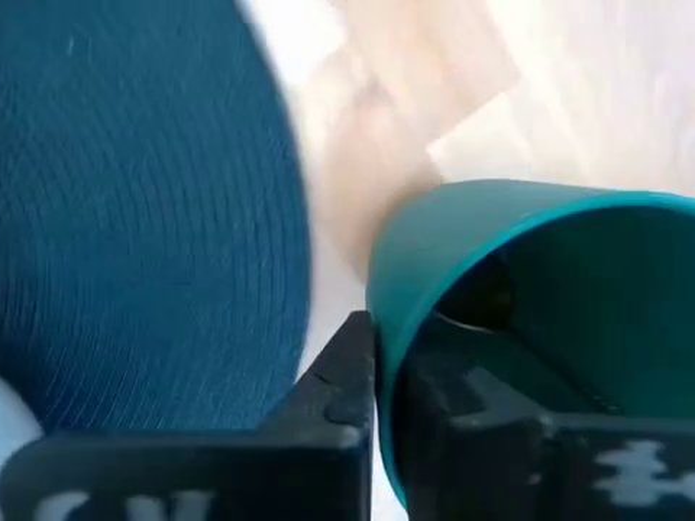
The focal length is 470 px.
[request] What distance is there between the surface at (x=556, y=174) and the surface at (x=243, y=362)? Round it. Answer in a sentence.
[reply] The real-world distance between the surface at (x=556, y=174) and the surface at (x=243, y=362) is approximately 6 inches.
[request] What distance is there between the surface at (x=510, y=392) and the surface at (x=26, y=51)? Round it. Answer in a sentence.
[reply] The real-world distance between the surface at (x=510, y=392) and the surface at (x=26, y=51) is approximately 7 inches.
[request] What distance is there between the surface at (x=422, y=126) and the surface at (x=449, y=258)? Round it. Answer in a sentence.
[reply] The real-world distance between the surface at (x=422, y=126) and the surface at (x=449, y=258) is approximately 4 inches.
[request] Tell me the distance from the camera to the surface at (x=530, y=243). Round it. Answer in a sentence.
[reply] The surface at (x=530, y=243) lies at roughly 7 inches from the camera.
[request] What's the range from the camera to the surface at (x=26, y=51)? Round it. Answer in a sentence.
[reply] The distance between the camera and the surface at (x=26, y=51) comes out to 6 inches.
[request] Camera-to-surface at (x=510, y=392) range? Round it. Answer in a sentence.
[reply] In this image, the depth of the surface at (x=510, y=392) is roughly 3 inches.
[request] Is the surface at (x=243, y=362) more distant from the camera than 20 inches? True or false?
[reply] False.
[request] What's the z-distance of the surface at (x=449, y=258) from the camera? Round it. Tell me briefly.
[reply] The camera depth at the surface at (x=449, y=258) is 3 inches.
